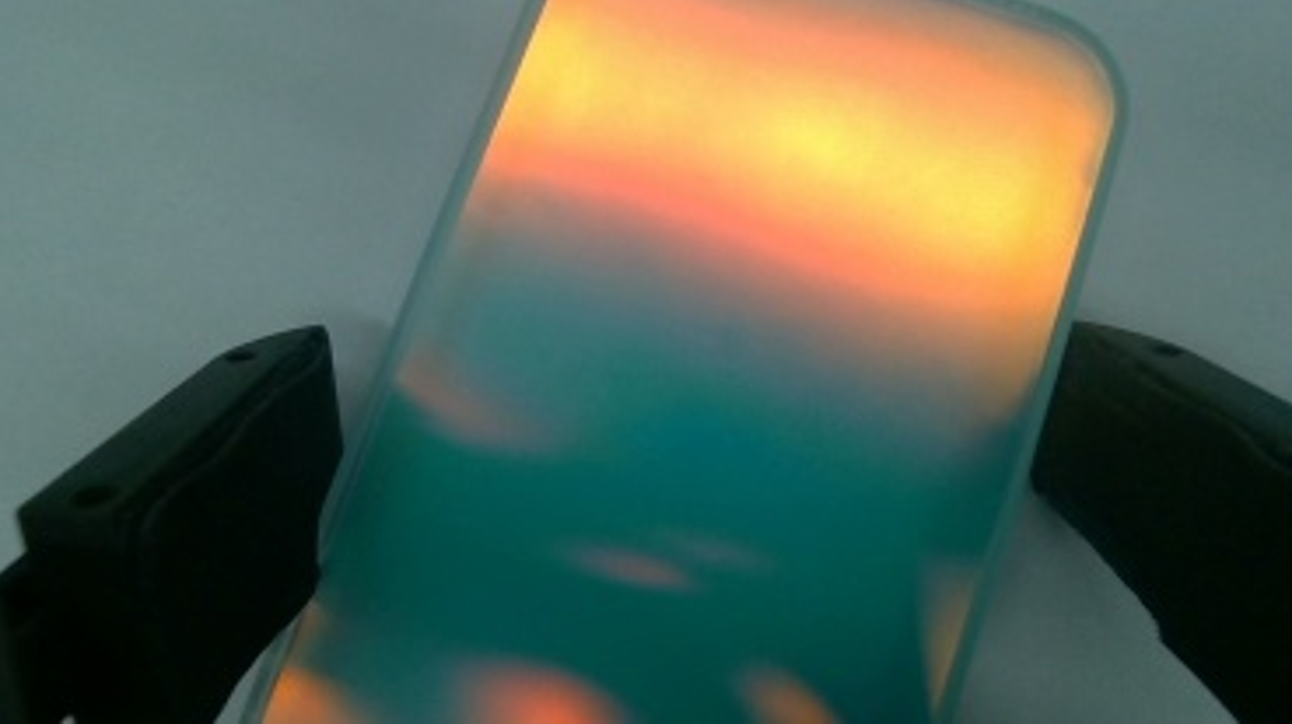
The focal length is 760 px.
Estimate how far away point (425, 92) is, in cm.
10.4
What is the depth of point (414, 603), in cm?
8.4
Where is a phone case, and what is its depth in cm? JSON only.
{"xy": [723, 358], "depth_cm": 8.7}
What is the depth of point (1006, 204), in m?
0.09
